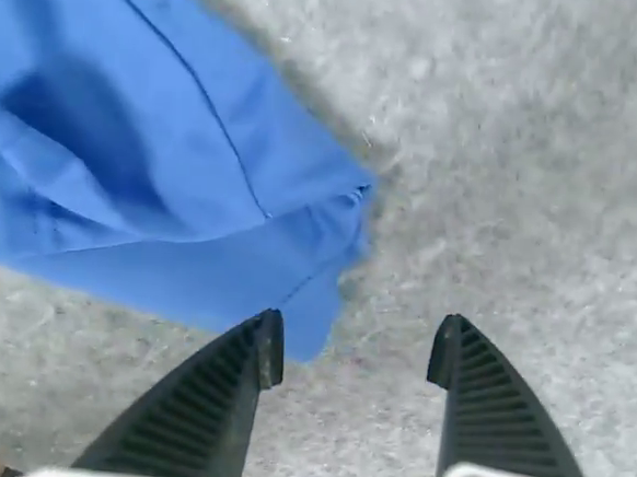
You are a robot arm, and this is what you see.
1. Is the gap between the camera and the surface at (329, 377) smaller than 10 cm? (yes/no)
No.
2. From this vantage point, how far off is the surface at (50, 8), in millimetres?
About 164 mm from the camera.
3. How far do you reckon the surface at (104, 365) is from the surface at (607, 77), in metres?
Somewhere around 0.231 m.
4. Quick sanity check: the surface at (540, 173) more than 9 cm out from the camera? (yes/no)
Yes.
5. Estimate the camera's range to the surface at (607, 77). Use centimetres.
18.7 cm.
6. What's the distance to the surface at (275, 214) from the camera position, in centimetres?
19.3 cm from the camera.
